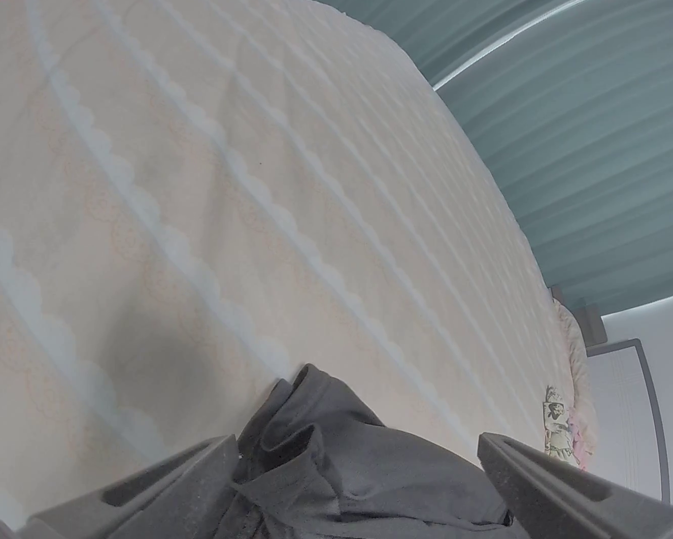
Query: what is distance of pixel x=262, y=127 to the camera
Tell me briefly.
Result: Pixel x=262, y=127 has a depth from the camera of 22.1 cm.
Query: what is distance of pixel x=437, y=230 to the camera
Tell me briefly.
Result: Pixel x=437, y=230 has a depth from the camera of 37.2 cm.
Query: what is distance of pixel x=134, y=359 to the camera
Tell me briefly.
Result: Pixel x=134, y=359 has a depth from the camera of 10.4 cm.
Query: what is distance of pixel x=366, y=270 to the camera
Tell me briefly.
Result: Pixel x=366, y=270 has a depth from the camera of 23.6 cm.
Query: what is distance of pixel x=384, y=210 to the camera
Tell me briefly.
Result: Pixel x=384, y=210 has a depth from the camera of 29.5 cm.
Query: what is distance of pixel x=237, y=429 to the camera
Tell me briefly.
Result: Pixel x=237, y=429 has a depth from the camera of 12.0 cm.
